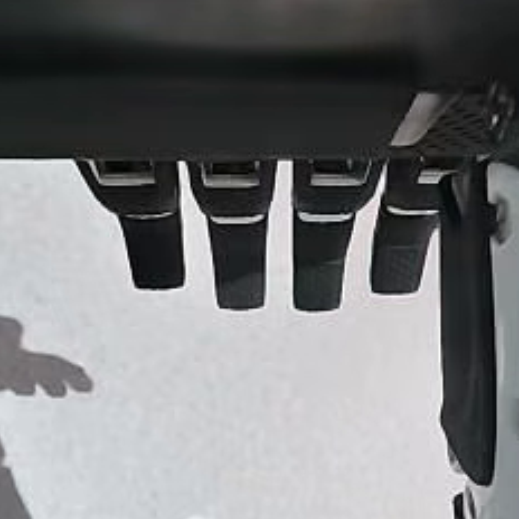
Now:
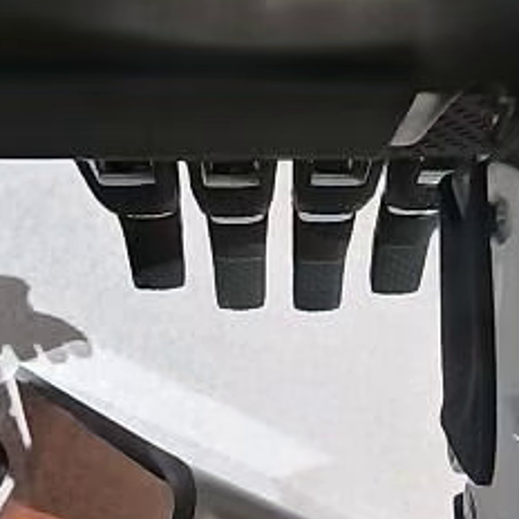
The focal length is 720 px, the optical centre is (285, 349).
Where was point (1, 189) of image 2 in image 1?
[135, 369]
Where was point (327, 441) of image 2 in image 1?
out of view
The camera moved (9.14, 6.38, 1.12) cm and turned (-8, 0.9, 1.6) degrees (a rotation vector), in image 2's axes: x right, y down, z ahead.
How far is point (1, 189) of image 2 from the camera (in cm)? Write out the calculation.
Same point in image 1: (135, 369)
Lens distortion: small
Corrected for the turn = (135, 369) rotated by (8, -0.9, -1.6) degrees = (121, 272)
Parallax in x = 121 - 1 = 120 px
Pixels from centre = 121 - 285 = -164 px
Depth = (focal length × move right - pixels from centre × move ahead) / parallax = (720 × 9.14 - (-164) × 1.12) / 120 = (6580.8 - (-183.68)) / 120 = 6764.48 / 120 = 56.4 cm
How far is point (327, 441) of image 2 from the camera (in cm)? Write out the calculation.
Same point in image 1: out of view, so can't triangulate
Estimated depth ≈ 73.9 cm
